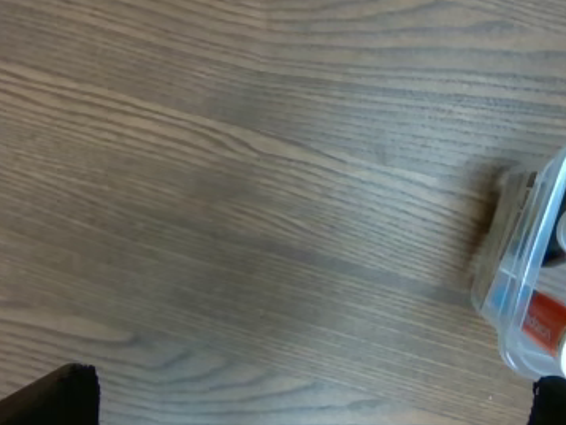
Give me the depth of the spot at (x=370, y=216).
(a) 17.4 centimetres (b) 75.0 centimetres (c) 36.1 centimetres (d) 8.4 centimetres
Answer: c
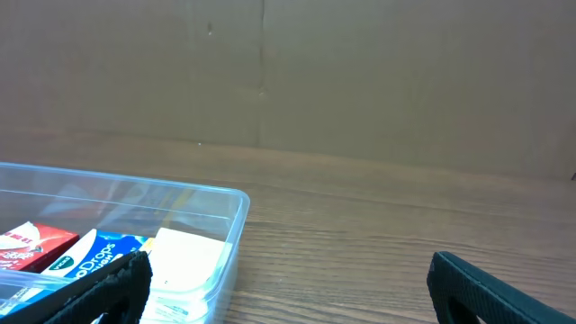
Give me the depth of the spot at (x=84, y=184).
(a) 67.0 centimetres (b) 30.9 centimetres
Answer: b
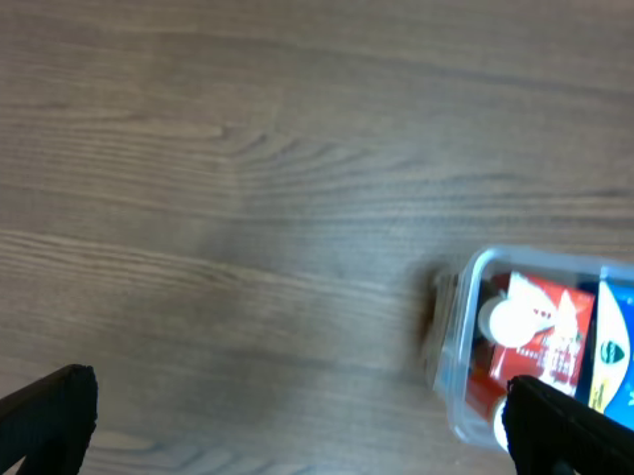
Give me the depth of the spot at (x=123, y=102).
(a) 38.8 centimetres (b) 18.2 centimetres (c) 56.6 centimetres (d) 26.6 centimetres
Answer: a
